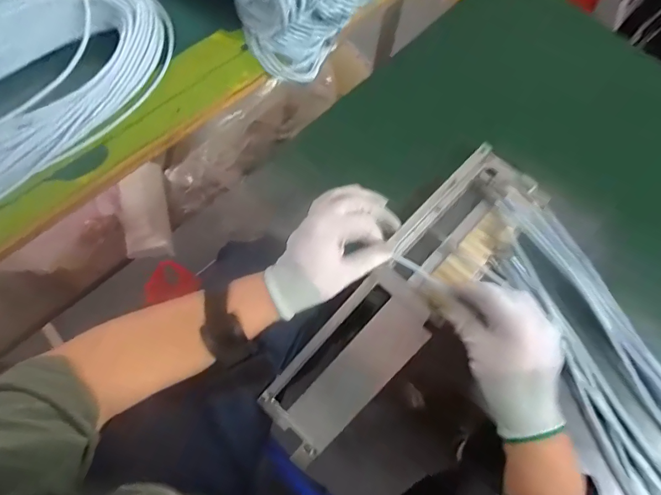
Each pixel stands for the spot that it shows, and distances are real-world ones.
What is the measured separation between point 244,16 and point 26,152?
0.294m

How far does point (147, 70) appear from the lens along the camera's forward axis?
0.489 metres

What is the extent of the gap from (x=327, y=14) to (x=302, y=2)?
0.206 feet

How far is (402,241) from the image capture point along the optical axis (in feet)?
1.486

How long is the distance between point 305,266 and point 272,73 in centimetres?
26.8

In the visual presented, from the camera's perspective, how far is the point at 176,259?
0.852 m

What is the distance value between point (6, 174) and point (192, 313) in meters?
0.248

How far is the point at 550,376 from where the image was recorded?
13.55 inches

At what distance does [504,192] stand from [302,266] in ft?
0.824

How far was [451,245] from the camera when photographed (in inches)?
18.02

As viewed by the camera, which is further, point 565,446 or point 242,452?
point 242,452

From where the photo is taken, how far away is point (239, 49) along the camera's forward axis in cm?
52.4

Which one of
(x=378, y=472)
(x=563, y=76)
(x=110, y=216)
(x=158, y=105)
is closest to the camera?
(x=158, y=105)

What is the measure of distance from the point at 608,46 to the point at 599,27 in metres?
0.028

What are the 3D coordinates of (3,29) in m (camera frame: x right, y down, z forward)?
(-0.385, -0.257, 0.496)

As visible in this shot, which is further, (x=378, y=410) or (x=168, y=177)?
(x=378, y=410)

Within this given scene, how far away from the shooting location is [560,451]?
337mm

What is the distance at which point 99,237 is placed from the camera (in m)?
0.788

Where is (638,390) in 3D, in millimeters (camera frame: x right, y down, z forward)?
(305, 142, 417)

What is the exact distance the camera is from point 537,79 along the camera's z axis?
60.5 centimetres

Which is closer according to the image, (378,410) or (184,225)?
(184,225)

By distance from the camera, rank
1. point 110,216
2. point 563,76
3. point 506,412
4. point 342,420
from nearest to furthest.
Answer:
point 506,412 → point 342,420 → point 563,76 → point 110,216

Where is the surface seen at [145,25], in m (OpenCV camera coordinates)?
(-0.210, -0.251, 0.477)
